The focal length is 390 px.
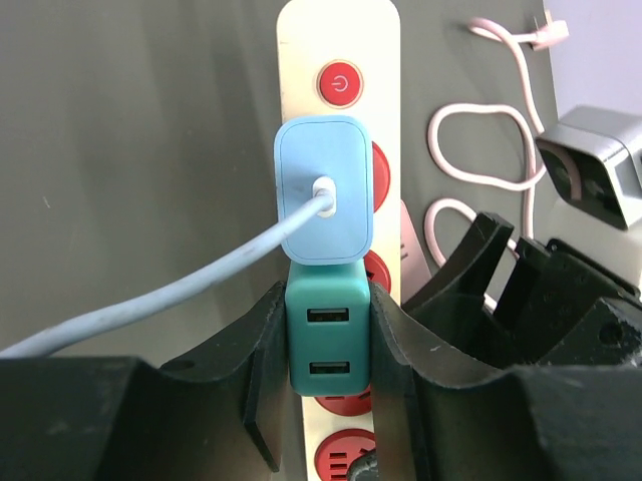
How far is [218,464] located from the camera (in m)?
0.066

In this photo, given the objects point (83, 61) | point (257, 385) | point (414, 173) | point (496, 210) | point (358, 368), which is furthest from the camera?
point (496, 210)

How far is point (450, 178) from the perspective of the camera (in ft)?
1.082

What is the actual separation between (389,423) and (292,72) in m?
0.114

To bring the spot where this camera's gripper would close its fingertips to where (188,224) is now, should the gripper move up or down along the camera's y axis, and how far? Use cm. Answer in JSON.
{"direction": "up", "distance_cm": 2.7}

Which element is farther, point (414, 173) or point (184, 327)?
point (414, 173)

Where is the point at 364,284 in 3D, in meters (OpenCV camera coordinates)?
(0.012, 0.013, 0.119)

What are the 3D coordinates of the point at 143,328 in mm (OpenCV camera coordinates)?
(-81, 39, 173)

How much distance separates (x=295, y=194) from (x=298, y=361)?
0.051m

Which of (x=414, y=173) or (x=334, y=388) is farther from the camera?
(x=414, y=173)

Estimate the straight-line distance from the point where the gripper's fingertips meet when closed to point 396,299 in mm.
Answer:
32

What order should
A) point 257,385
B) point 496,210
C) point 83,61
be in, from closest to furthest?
1. point 257,385
2. point 83,61
3. point 496,210

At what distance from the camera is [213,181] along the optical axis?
197 millimetres

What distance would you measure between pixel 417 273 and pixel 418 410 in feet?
0.598

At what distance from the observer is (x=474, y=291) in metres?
0.201

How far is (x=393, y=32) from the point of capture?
0.439 ft

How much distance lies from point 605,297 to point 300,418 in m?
0.164

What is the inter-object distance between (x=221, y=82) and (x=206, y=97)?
0.042 ft

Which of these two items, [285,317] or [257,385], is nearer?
[257,385]

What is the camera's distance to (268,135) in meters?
0.219

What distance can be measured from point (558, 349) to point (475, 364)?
0.296ft

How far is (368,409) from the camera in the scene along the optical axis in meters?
0.165

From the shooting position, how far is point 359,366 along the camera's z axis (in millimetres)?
122

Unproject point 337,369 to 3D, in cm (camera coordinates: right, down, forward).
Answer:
(0.4, 4.0, 12.2)

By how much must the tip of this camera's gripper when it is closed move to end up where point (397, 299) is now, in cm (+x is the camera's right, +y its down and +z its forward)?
(2.9, 0.5, 1.3)

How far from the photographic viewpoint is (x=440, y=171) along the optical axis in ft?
1.053

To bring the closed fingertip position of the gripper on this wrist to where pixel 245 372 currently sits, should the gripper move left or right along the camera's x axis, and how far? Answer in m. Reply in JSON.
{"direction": "left", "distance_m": 0.017}
